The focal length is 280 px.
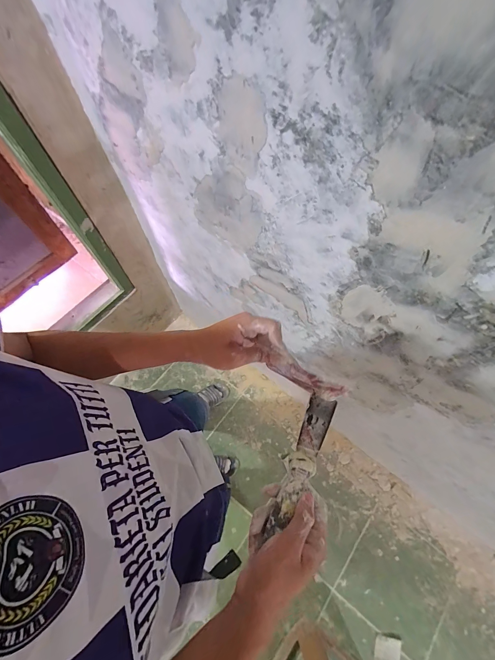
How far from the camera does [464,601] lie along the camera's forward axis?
1.190 meters

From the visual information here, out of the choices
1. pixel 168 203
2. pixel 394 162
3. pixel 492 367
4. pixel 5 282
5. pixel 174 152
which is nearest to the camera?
pixel 394 162

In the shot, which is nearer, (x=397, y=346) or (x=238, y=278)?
(x=397, y=346)

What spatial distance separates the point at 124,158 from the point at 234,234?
35.8cm

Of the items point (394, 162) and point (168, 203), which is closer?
point (394, 162)

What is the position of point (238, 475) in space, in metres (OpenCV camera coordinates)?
(-0.045, 0.696, 1.340)

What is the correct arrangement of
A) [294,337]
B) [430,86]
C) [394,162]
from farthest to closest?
[294,337] > [394,162] > [430,86]

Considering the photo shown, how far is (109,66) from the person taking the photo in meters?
0.505

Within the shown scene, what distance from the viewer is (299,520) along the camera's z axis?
11.80 inches

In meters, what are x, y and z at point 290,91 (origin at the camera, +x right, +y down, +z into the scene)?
(0.053, -0.289, 0.340)

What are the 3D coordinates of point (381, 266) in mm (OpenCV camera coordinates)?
(220, -103, 459)

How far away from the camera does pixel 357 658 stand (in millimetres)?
1093

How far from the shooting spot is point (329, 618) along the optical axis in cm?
114.3

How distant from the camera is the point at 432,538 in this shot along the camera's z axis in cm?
126.4

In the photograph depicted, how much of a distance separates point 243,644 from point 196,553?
0.407ft

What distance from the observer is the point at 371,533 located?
1.286 meters

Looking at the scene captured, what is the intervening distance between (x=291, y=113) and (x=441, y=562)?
175.7 centimetres

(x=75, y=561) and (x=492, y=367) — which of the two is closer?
(x=75, y=561)

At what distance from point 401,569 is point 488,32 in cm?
170.3

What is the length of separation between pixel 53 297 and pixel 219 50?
221.2cm

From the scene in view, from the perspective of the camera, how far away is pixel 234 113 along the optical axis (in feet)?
1.354

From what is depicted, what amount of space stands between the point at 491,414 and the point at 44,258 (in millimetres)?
1449

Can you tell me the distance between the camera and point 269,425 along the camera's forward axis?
4.648 ft
